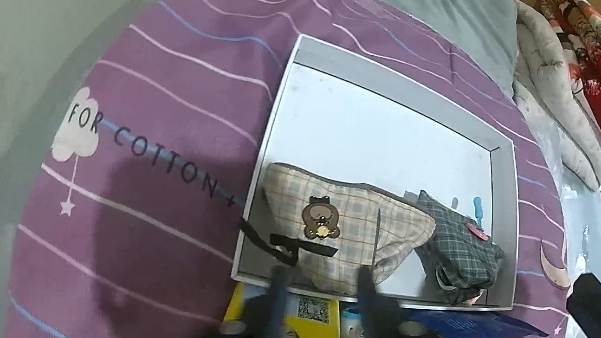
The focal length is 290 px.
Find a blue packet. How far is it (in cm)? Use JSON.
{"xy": [463, 327], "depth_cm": 16.7}
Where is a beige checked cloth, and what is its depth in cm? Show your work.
Location: (381, 229)
Endpoints: (326, 290), (353, 184)
Apparent span = √((353 - 326)² + (290 - 184)²) = 109 px
Physical span ≈ 7.0 cm
Distance from the camera = focal length · physical span / apparent span = 290 · 7.0 / 109 = 18.6 cm
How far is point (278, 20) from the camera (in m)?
0.215
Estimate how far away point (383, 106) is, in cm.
26.1
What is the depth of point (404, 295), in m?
0.225
